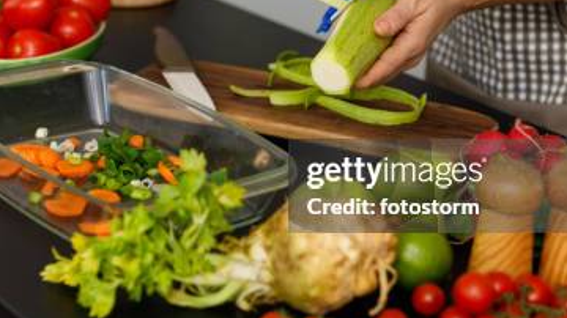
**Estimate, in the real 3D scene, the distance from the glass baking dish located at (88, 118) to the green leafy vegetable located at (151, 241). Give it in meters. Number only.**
0.38

